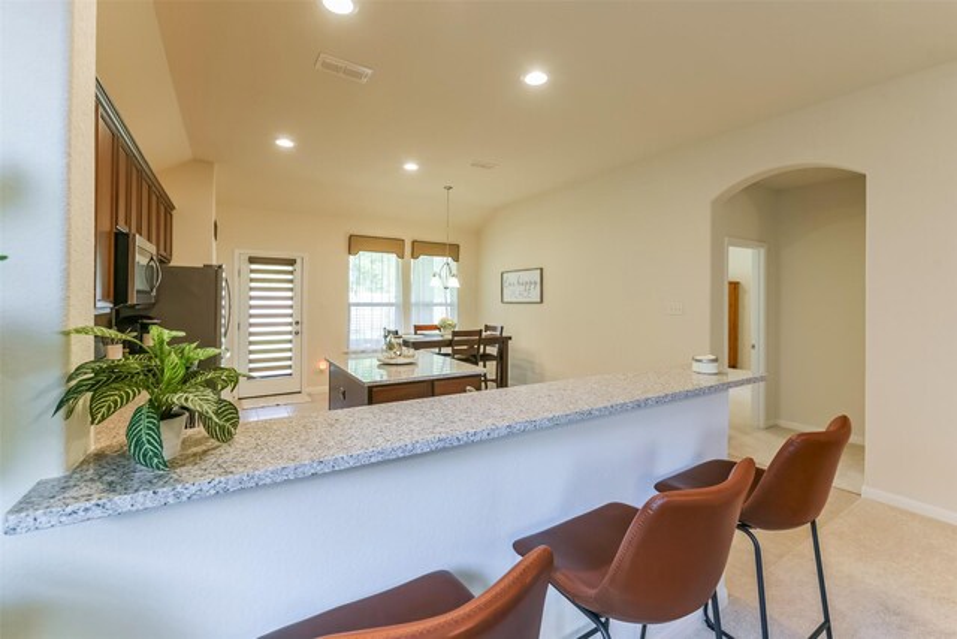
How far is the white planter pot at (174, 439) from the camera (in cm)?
83.3
